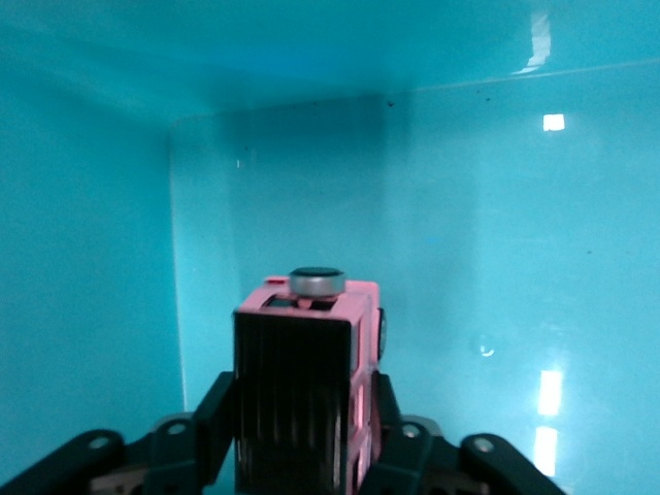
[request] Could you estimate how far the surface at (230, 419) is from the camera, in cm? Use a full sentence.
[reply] The surface at (230, 419) has a depth from the camera of 13.8 centimeters.
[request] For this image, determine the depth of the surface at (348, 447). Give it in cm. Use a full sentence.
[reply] Measured from the camera, the surface at (348, 447) is 12.8 centimeters away.
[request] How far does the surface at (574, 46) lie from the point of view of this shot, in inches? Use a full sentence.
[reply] The z-distance from the camera to the surface at (574, 46) is 5.4 inches.
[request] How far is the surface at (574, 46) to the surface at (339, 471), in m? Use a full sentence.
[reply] Going straight from the surface at (574, 46) to the surface at (339, 471) covers 0.165 meters.
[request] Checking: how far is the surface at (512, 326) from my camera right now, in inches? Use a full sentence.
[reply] Measured from the camera, the surface at (512, 326) is 6.6 inches away.
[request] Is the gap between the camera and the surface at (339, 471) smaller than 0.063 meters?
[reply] no
